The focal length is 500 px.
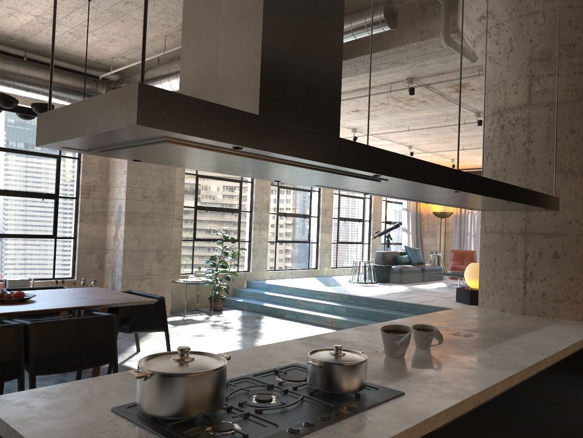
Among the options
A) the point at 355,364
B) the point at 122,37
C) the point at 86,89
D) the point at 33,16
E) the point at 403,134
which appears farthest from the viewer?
the point at 403,134

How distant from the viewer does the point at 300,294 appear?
31.2 feet

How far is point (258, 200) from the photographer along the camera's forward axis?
10743 millimetres

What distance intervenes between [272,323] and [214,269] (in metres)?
2.22

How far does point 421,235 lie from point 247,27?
14693mm

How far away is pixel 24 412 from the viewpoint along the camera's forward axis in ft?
4.70

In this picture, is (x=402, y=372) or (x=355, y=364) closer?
(x=355, y=364)

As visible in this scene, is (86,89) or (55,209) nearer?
(86,89)

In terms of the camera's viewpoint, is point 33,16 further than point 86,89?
No

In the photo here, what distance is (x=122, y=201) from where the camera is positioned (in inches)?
311

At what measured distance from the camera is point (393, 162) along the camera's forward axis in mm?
1813

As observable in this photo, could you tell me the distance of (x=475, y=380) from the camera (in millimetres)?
1943

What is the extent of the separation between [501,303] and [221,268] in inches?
274

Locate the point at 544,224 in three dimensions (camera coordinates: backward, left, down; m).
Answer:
(-3.65, -1.83, 0.04)

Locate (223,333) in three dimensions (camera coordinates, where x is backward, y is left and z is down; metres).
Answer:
(-7.28, 0.98, 1.65)

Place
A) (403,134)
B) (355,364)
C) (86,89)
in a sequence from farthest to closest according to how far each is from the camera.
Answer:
(403,134) → (86,89) → (355,364)

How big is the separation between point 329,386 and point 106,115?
1.08 metres

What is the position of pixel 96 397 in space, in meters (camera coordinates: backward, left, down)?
(-1.58, 0.61, 0.56)

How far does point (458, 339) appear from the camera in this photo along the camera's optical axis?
8.90 ft

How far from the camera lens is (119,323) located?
5091mm

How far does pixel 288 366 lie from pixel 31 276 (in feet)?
21.9

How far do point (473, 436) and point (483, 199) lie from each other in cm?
129

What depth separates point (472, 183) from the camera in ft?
7.61
